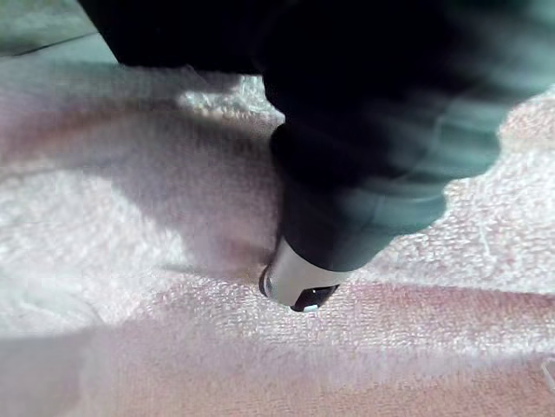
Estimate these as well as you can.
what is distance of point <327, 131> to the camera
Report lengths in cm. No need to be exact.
The camera is 7 centimeters from point <327, 131>.
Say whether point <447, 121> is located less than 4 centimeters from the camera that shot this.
Nope
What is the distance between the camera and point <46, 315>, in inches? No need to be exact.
Roughly 5 inches.
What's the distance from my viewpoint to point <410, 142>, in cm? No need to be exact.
Approximately 6 centimeters.
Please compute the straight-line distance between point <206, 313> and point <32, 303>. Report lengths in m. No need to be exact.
Looks like 0.09 meters.
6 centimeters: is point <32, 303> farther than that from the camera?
Yep
